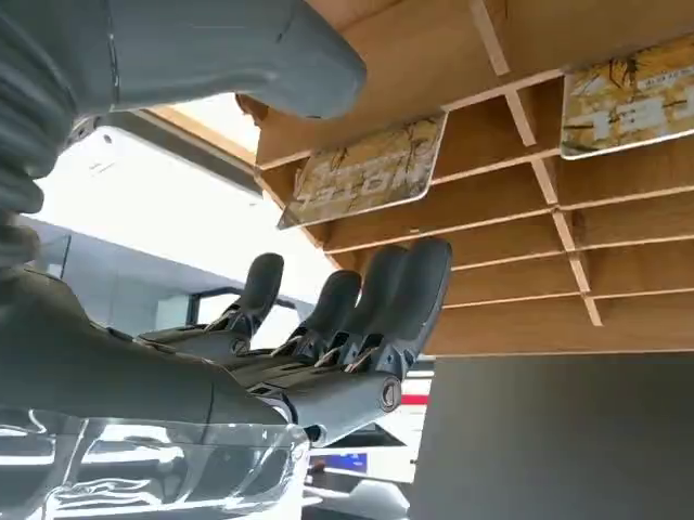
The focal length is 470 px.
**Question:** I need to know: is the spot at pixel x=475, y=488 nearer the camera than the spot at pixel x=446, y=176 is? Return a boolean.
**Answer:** false

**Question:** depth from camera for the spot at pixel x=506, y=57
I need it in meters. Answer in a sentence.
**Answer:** Its depth is about 0.131 m.

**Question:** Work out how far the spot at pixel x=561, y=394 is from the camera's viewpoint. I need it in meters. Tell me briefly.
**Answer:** About 0.270 m.

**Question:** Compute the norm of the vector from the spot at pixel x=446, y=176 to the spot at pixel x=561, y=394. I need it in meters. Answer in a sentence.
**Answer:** They're about 0.176 m apart.

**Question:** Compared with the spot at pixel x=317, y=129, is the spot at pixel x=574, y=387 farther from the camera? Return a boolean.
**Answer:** true

